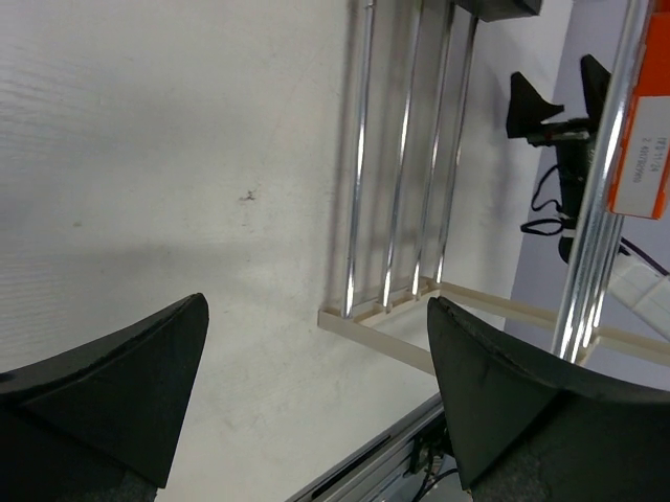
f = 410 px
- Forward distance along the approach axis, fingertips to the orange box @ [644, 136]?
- 10.4 cm
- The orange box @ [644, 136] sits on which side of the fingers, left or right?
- right
